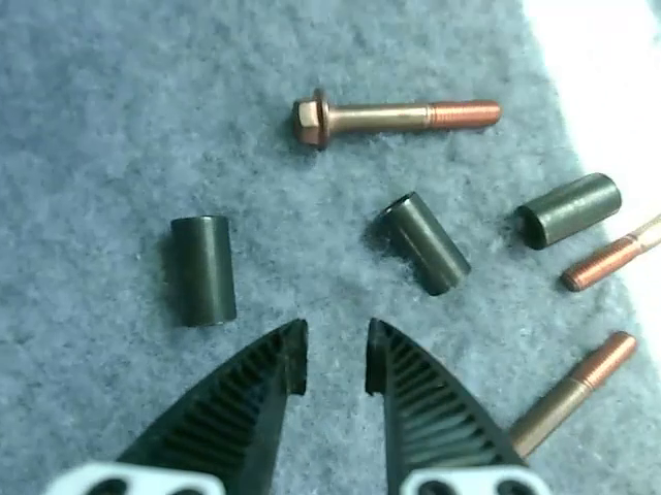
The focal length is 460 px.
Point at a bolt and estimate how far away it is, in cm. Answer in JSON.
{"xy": [398, 116], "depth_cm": 15.8}
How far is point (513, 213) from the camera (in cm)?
17.4
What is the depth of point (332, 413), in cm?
16.3
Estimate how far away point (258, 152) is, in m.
0.160
